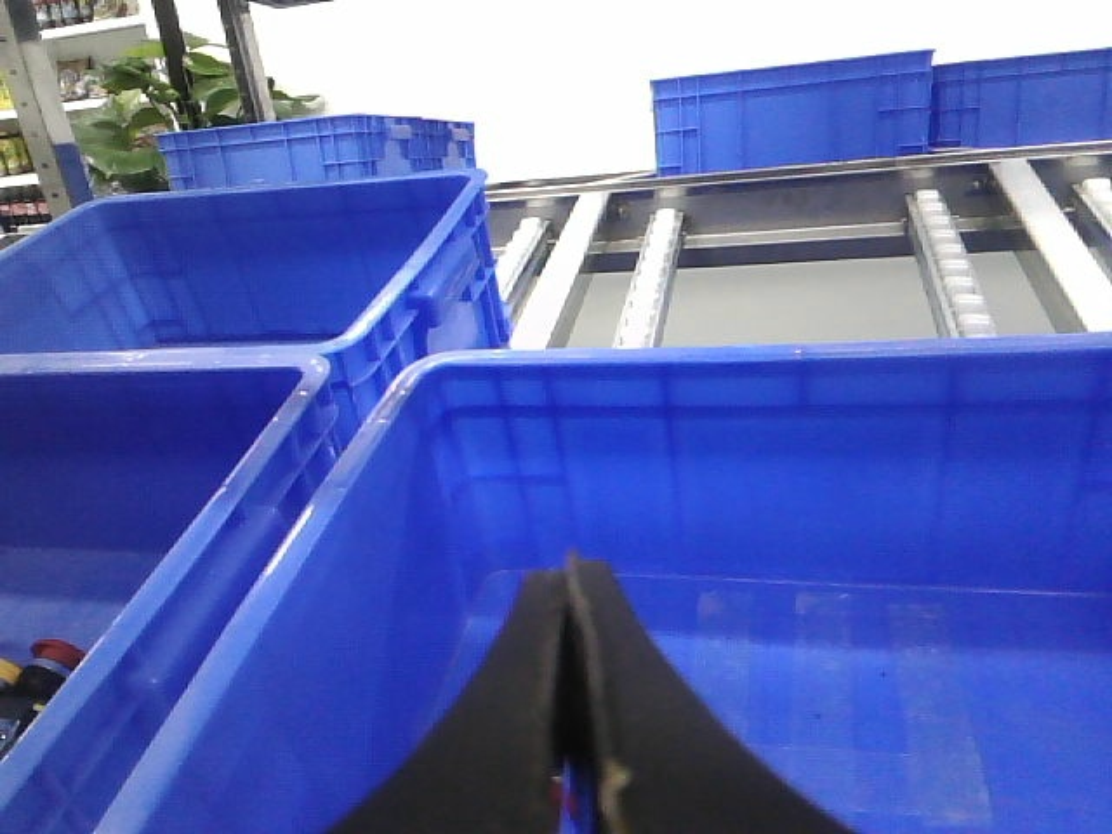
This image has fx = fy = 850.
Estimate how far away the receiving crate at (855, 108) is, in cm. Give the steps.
Actual span ≈ 41.8 cm
Edges: (655, 128), (930, 100)
Apparent span = √((930 - 655)² + (128 - 100)²) = 276 px
Distance from the camera = focal length · actual span / apparent span = 850 · 41.8 / 276 = 128.7 cm
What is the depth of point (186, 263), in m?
0.875
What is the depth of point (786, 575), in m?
0.509
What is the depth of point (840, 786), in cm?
40.9
